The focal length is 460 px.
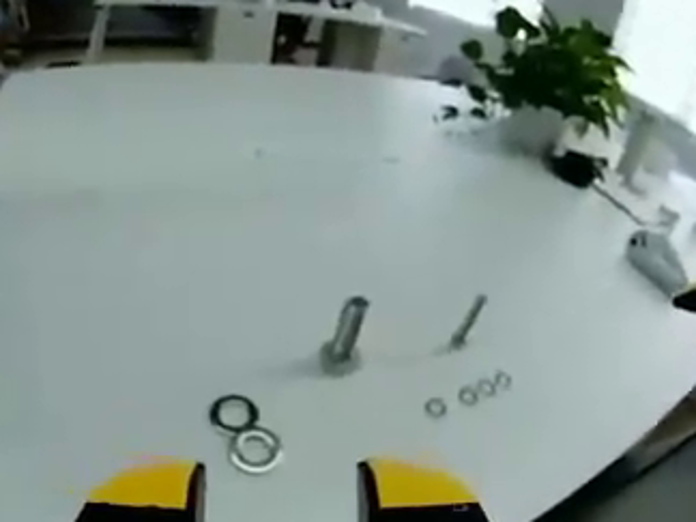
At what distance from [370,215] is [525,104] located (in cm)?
59.8

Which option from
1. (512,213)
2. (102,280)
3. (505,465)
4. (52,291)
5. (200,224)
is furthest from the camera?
(512,213)

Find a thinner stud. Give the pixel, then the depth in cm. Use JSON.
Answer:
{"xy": [469, 319], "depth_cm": 40.2}

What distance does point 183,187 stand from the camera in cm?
53.9

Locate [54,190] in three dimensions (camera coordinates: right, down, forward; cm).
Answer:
(-35.9, -9.0, 47.4)

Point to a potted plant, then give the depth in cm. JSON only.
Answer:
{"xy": [551, 82], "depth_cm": 89.3}

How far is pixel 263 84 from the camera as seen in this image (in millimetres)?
994

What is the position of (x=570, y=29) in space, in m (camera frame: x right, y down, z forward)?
(0.545, -0.534, 0.883)

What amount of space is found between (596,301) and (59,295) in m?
0.63

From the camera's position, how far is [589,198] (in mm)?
890

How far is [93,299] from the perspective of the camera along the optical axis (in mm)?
356

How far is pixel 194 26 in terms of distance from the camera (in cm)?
439.9

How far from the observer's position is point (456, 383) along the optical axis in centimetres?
38.3

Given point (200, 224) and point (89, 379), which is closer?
point (89, 379)

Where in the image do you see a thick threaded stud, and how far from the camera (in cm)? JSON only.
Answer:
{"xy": [344, 334], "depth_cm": 34.0}

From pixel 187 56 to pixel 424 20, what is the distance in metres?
2.23

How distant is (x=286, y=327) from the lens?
390mm

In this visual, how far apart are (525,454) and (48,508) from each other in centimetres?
35.5

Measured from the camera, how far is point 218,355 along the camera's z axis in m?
0.35

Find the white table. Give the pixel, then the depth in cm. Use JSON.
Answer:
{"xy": [138, 211], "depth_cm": 47.7}

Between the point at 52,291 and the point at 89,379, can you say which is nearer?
the point at 89,379
